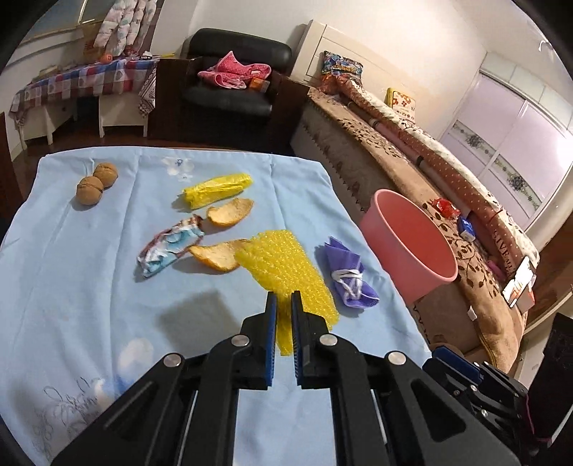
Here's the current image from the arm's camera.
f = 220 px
Straight-line distance, the crumpled blue-and-white wrapper at (168, 247) to the surface at (432, 118): 3065 mm.
When the crumpled blue-and-white wrapper at (168, 247) and the surface at (296, 273) are compared by distance to the camera, the closer is the surface at (296, 273).
From the viewpoint of this photo, the surface at (181, 333) is 156 mm away.
The z-distance from the camera to the surface at (102, 294) is 143 mm.
